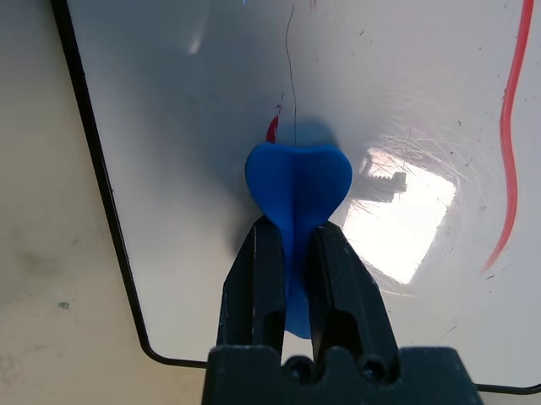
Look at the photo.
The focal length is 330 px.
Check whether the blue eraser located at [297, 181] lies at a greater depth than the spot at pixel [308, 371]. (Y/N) Y
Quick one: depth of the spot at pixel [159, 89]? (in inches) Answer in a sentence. In this image, the depth of the spot at pixel [159, 89] is roughly 4.7 inches.
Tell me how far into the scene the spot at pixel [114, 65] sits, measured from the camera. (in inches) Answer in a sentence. The camera sees the spot at pixel [114, 65] at a depth of 4.6 inches.
